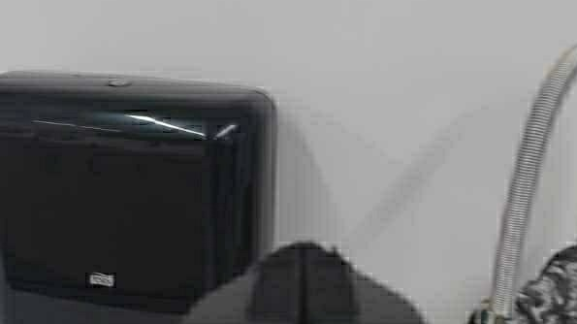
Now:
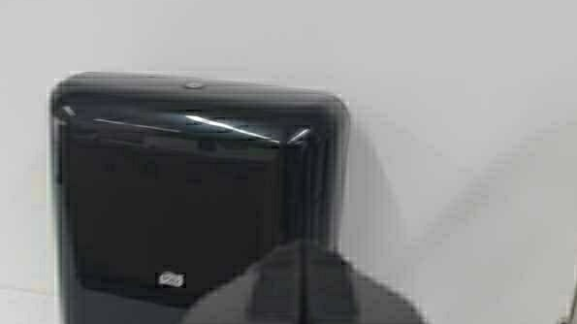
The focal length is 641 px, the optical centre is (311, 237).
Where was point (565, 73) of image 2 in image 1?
[487, 63]
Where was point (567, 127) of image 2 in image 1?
[491, 116]
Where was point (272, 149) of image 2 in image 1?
[201, 144]
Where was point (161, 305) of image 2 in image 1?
[94, 304]
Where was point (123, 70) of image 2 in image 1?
[50, 67]
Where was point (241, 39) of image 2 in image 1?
[169, 34]
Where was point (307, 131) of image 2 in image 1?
[235, 125]
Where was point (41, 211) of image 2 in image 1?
out of view
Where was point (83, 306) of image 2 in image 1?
[15, 308]
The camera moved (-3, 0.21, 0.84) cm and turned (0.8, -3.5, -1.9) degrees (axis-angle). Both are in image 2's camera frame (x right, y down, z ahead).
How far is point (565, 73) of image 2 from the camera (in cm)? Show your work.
Same point in image 1: (487, 63)
Lens distortion: small
Without the rotation = (487, 63) rotated by (-0.8, 3.5, 1.9) degrees = (535, 76)
Shift in x = 535 - 565 = -30 px
Pixels from centre = 535 - 311 = 224 px
Depth = (focal length * move right - pixels from centre * move ahead) / shift = (641 * (-3) - 224 * 0.84) / (-30) = (-1923 - 188.16) / (-30) = -2111.16 / (-30) = 70.4 cm
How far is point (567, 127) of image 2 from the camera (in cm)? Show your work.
Same point in image 1: (491, 116)
Lens distortion: small
Without the rotation = (491, 116) rotated by (-0.8, 3.5, 1.9) degrees = (537, 130)
Shift in x = 537 - 567 = -30 px
Pixels from centre = 537 - 311 = 226 px
Depth = (focal length * move right - pixels from centre * move ahead) / shift = (641 * (-3) - 226 * 0.84) / (-30) = (-1923 - 189.84) / (-30) = -2112.84 / (-30) = 70.4 cm
